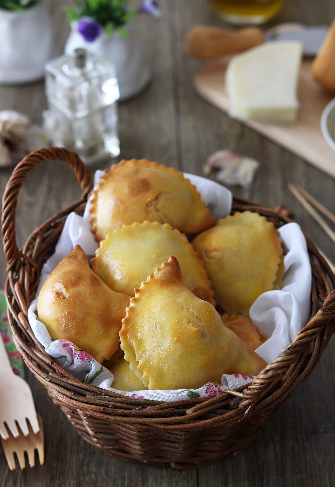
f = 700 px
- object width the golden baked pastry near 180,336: 0.07m.
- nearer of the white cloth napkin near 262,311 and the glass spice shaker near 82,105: The white cloth napkin.
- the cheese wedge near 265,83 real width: 0.09m.
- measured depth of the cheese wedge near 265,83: 0.80m.
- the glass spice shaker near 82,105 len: 0.12m.
